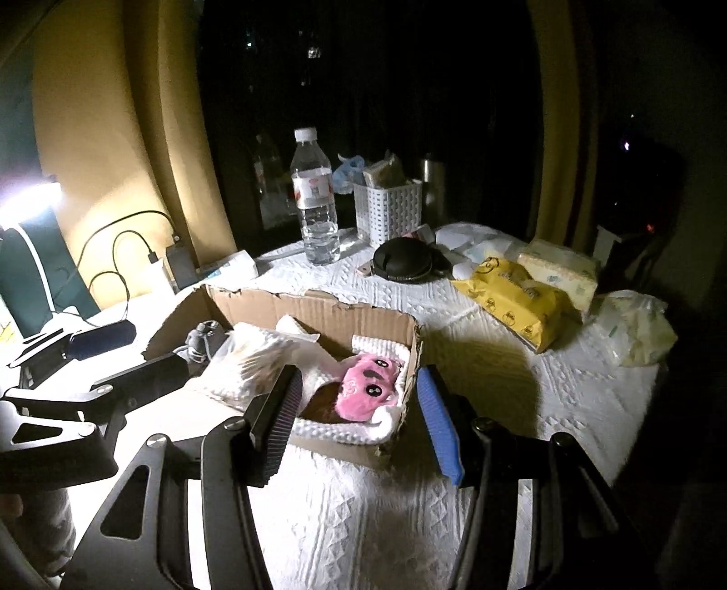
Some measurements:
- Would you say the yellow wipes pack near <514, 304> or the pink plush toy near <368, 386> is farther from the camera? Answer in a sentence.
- Of the yellow wipes pack near <514, 304> and the pink plush toy near <368, 386>, the one sitting further away is the yellow wipes pack.
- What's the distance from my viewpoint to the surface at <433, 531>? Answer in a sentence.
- The camera is separated from the surface at <433, 531> by 14.7 centimeters.
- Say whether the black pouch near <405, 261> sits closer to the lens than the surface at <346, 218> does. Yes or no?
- Yes.
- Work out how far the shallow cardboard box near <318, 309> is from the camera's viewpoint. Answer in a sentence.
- Seen from the camera, the shallow cardboard box near <318, 309> lies at a depth of 27.2 centimeters.
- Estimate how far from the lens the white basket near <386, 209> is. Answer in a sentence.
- The distance from the camera to the white basket near <386, 209> is 44.4 centimeters.
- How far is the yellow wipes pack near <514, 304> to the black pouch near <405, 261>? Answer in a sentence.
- In the real scene, the yellow wipes pack near <514, 304> and the black pouch near <405, 261> are separated by 16.2 centimeters, point to point.
